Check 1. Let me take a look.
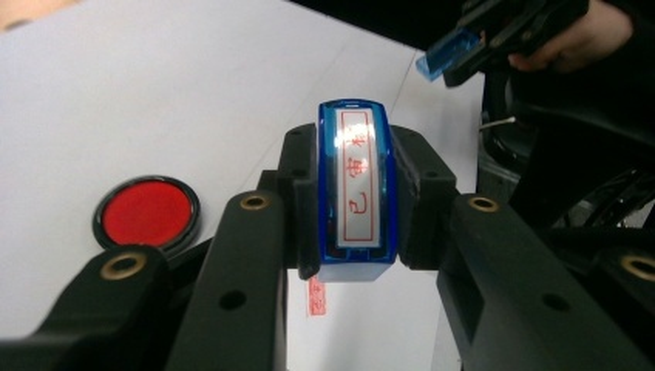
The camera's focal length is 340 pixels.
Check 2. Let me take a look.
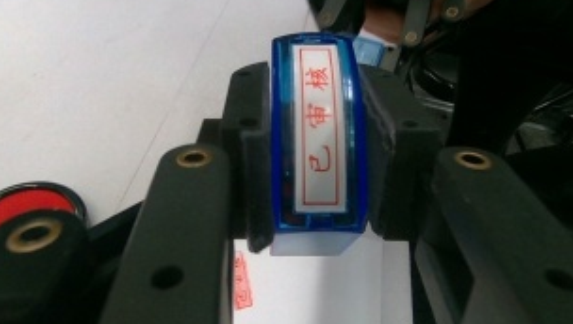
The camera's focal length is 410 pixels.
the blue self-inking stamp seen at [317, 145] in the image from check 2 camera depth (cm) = 8
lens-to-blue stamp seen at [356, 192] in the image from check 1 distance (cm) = 8
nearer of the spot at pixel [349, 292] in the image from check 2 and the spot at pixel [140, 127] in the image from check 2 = spot at pixel [349, 292] in the image from check 2
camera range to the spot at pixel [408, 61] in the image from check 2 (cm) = 19
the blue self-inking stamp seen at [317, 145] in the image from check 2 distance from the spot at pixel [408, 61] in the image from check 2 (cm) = 12
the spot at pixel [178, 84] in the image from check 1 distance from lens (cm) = 34
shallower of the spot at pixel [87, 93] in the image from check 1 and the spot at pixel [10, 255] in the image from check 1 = spot at pixel [10, 255] in the image from check 1
